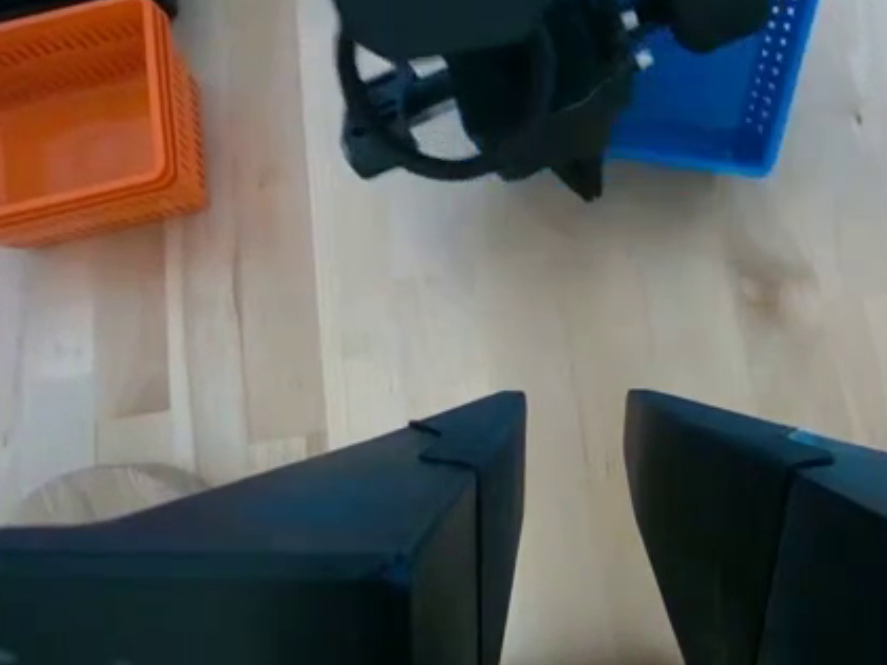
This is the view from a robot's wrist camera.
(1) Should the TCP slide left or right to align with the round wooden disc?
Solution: left
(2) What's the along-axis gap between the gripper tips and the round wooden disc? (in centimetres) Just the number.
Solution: 20.5
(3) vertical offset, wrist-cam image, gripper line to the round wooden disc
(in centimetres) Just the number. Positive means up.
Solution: -15.8
